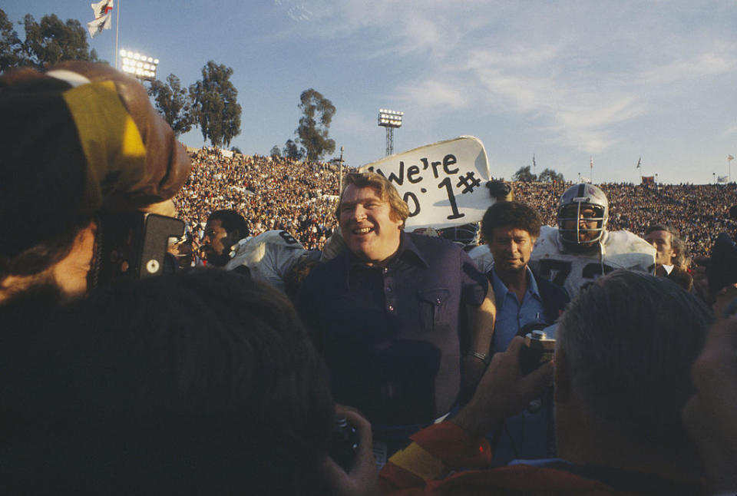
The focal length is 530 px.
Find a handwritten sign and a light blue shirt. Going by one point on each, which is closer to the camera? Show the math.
Handwritten sign: at (440, 182), depth: about 271.1 cm
Light blue shirt: at (525, 422), depth: about 159.9 cm
Comparison: 159.9 < 271.1
Closer to the camera: light blue shirt
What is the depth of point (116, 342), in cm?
67.2
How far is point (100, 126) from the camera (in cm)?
70.8
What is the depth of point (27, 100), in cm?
68.3
